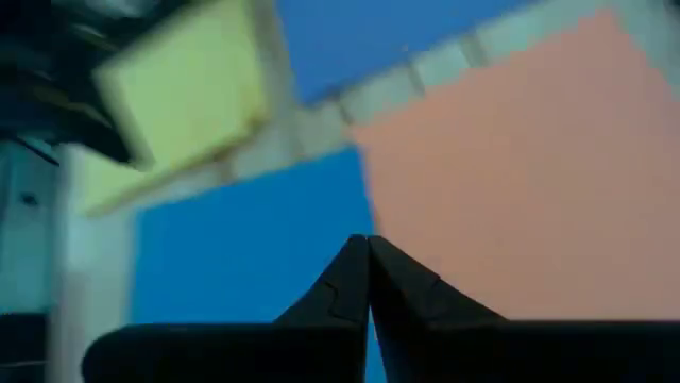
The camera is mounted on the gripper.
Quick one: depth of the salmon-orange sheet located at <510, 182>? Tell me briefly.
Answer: It's 26.8 cm away.
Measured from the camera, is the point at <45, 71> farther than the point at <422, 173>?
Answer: no
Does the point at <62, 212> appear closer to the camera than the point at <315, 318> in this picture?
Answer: no
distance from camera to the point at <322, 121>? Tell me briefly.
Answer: Estimated at 35.5 cm.
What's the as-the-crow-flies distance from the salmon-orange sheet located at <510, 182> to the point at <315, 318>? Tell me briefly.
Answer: Best guess: 25.2 cm.
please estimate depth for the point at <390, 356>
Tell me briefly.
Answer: That's 7.9 cm.
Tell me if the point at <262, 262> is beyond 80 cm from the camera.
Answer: no
